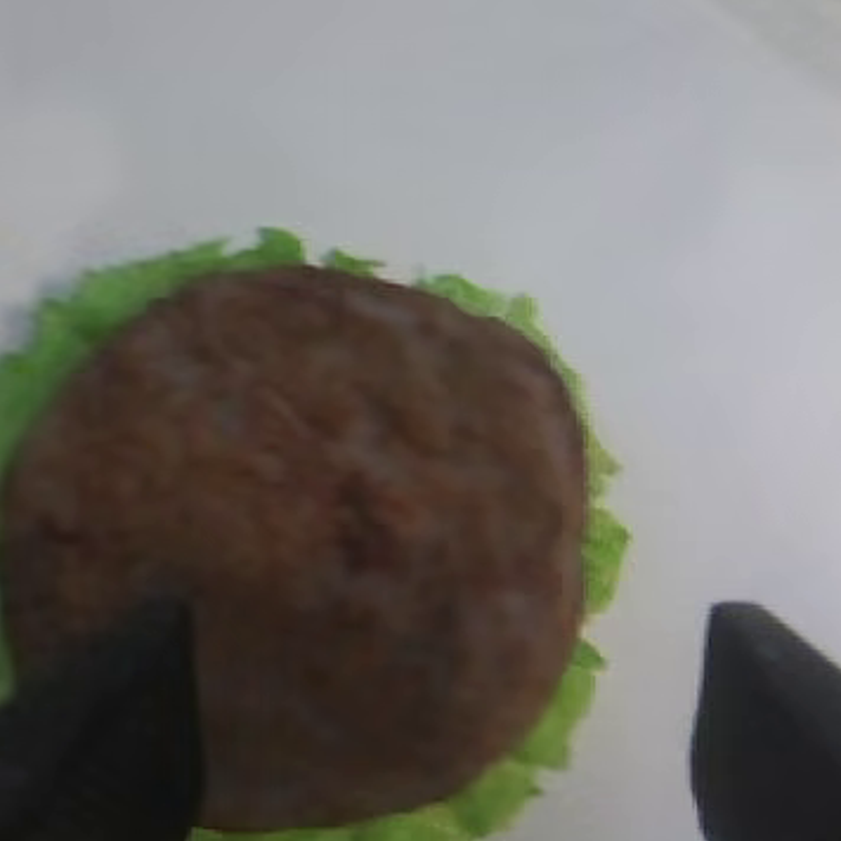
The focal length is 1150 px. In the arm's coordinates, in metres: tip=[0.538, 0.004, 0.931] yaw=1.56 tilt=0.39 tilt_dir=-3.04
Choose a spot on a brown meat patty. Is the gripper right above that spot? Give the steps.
Brown meat patty: at (336, 457)
Spot straight below the gripper: (465, 618)
Offset right in the image ≈ -0.020 m
Offset up in the image ≈ 0.025 m
Image right, in the arm's axes = (cos(yaw), sin(yaw)) = (cos(1.56), sin(1.56)) = (0.011, 1.000)
Image up, in the arm's axes = (-sin(yaw), cos(yaw)) = (-1.000, 0.011)
Move = offset right × image right + offset up × image up = -0.020 × (0.011, 1.000) + 0.025 × (-1.000, 0.011) = (-0.025, -0.020) m
New position = tip + move = (0.538, 0.004) + (-0.025, -0.020) = (0.513, -0.016) m
Distance to move = √((-0.025)² + (-0.020)²) = 0.032 m
Lined up (within 0.02 m)? 0.032 ≥ 0.02, so no
